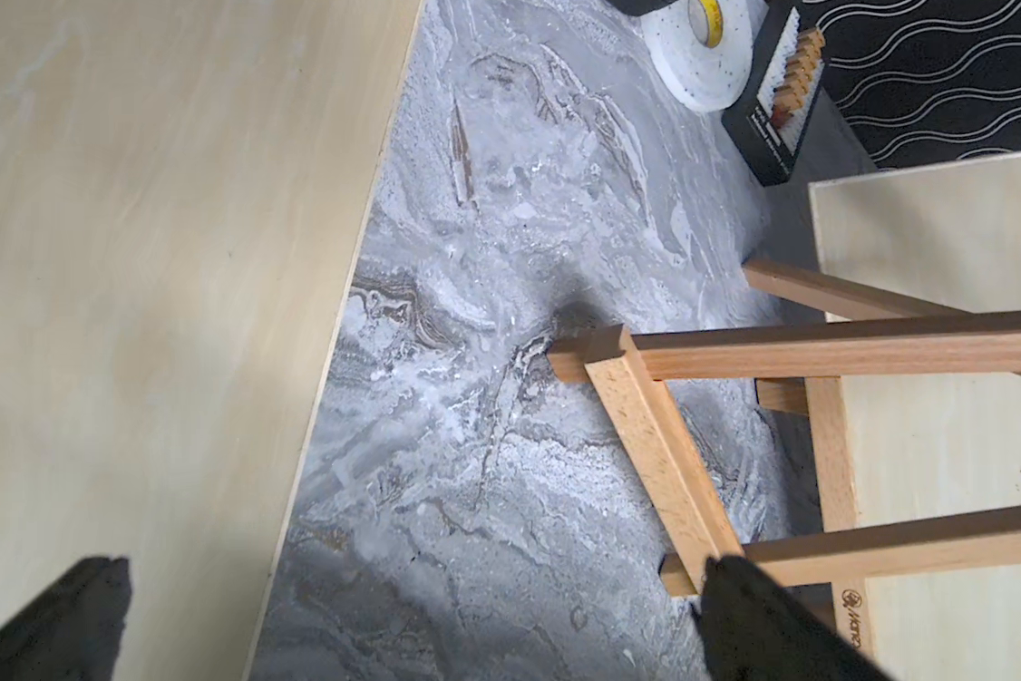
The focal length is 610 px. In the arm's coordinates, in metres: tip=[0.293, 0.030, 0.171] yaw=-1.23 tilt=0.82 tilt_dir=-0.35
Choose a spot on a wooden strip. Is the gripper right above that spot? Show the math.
Wooden strip: pixel (635, 397)
Going straight down, the gripper lands at: (177, 446)
Gap right in the picture ≈ 0.191 m
Gap up in the picture ≈ 0.011 m
Picture right, in the arm's axes = (cos(yaw), sin(yaw)) = (cos(-1.23), sin(-1.23)) = (0.334, -0.942)
Picture up, in the arm's axes = (-sin(yaw), cos(yaw)) = (0.942, 0.334)
Move = gap right × picture right + gap up × picture up = 0.191 × (0.334, -0.942) + 0.011 × (0.942, 0.334) = (0.074, -0.176) m
New position = tip + move = (0.293, 0.030) + (0.074, -0.176) = (0.367, -0.146) m
Distance to move = √(0.074² + (-0.176)²) = 0.191 m
Lined up (within 0.02 m)? 0.191 ≥ 0.02, so no
